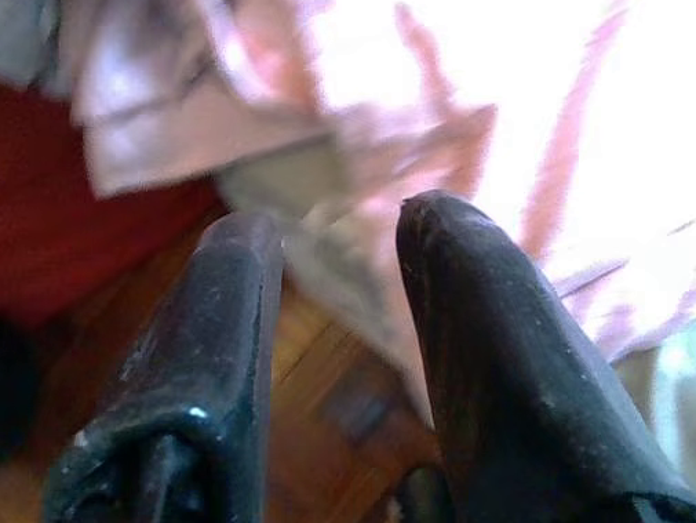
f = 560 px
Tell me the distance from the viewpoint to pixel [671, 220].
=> 243 mm
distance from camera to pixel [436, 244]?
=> 81 mm
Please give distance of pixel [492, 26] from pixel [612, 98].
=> 62 mm
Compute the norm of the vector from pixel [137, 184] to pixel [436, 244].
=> 282 mm
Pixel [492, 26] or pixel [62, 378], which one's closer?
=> Pixel [492, 26]
